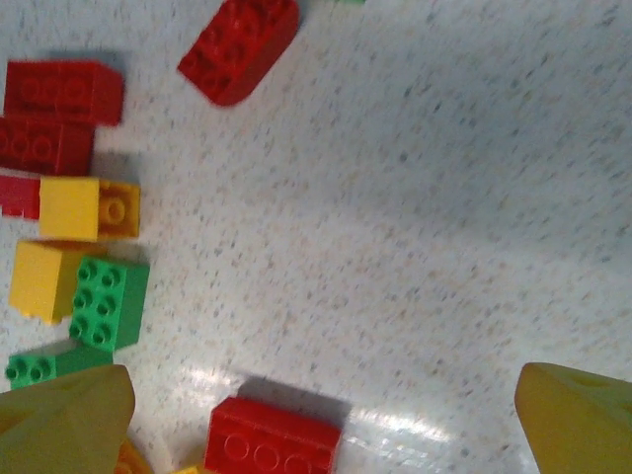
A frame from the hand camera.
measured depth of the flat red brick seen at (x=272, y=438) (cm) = 18.7
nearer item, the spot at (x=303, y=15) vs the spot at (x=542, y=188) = spot at (x=542, y=188)
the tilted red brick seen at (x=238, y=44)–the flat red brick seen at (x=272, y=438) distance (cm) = 19.3
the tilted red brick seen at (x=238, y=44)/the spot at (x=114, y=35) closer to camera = tilted red brick seen at (x=238, y=44)
